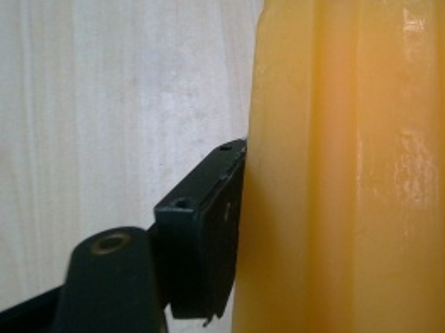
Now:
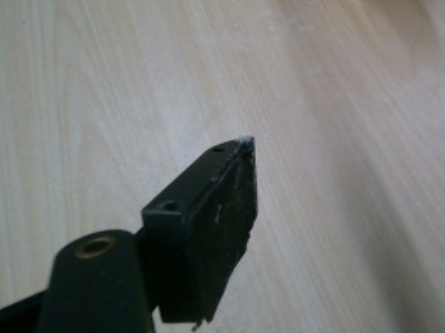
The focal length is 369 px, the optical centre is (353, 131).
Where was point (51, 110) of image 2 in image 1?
out of view
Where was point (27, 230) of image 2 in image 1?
out of view
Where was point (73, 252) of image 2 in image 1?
on the gripper
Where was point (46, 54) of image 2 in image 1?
out of view
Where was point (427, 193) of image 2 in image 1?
out of view
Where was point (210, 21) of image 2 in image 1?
hidden
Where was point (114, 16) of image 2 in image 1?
[62, 182]
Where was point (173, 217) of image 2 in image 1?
on the gripper
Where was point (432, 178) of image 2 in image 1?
out of view
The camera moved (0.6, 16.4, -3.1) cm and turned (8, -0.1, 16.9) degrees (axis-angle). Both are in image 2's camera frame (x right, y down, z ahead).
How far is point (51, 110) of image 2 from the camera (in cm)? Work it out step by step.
Same point in image 1: out of view, so can't triangulate
Depth ≈ 19.5 cm
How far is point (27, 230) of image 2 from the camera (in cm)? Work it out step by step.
Same point in image 1: out of view, so can't triangulate
Depth ≈ 17.5 cm
